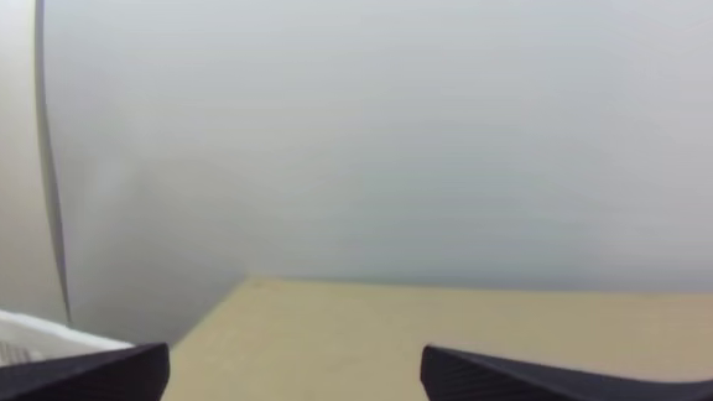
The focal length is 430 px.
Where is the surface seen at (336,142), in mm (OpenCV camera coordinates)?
(-26, -76, 558)

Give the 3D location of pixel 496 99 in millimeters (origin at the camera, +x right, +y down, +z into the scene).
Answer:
(186, -134, 531)

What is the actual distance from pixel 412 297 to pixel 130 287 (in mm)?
457

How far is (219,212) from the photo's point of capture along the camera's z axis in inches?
23.15

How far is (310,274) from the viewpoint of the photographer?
0.590 metres

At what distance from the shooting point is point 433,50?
527 mm

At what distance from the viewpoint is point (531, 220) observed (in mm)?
554

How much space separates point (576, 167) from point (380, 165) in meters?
0.274

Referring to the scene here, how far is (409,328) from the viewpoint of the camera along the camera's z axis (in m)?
0.451

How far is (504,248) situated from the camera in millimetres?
562

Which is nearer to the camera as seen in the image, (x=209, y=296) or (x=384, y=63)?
(x=384, y=63)

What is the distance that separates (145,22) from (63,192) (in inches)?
13.10

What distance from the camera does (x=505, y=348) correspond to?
0.400 metres

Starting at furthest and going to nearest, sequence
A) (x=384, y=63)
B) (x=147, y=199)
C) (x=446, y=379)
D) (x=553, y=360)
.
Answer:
(x=147, y=199), (x=384, y=63), (x=553, y=360), (x=446, y=379)

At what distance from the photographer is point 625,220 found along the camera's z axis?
0.539 meters

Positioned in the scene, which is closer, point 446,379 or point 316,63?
point 446,379

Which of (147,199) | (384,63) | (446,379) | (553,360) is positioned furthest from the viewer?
(147,199)

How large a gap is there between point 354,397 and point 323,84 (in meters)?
0.386

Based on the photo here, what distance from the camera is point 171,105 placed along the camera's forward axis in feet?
1.862

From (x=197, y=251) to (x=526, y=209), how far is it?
47.7 centimetres

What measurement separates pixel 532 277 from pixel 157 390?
56.5cm

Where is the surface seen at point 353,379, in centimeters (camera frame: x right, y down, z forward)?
(0.0, 15.6, 35.2)
